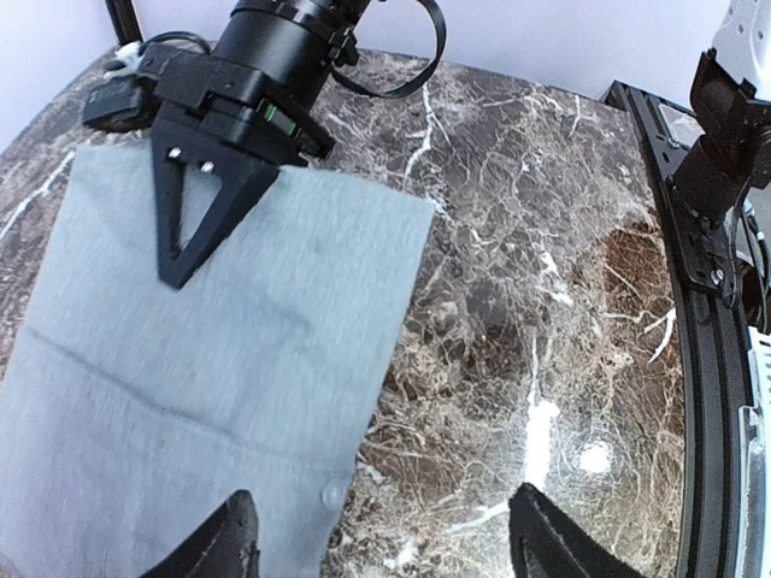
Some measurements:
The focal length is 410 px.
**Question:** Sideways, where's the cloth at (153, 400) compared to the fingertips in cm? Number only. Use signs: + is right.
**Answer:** -11.9

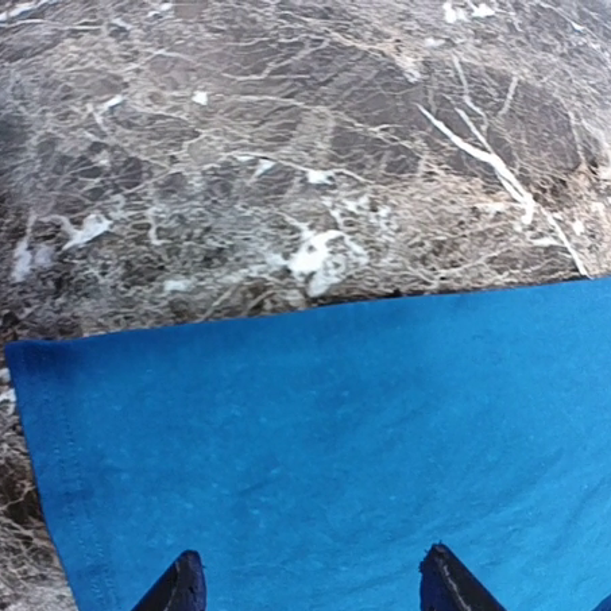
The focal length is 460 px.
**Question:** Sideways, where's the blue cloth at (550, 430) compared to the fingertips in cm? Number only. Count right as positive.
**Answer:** 12.6

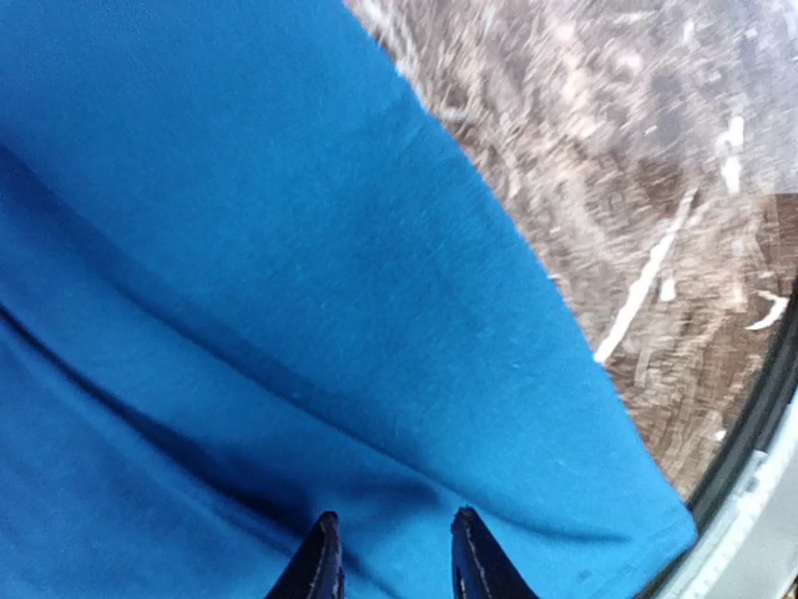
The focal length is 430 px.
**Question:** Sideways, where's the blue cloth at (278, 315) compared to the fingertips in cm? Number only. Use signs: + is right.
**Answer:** -2.6

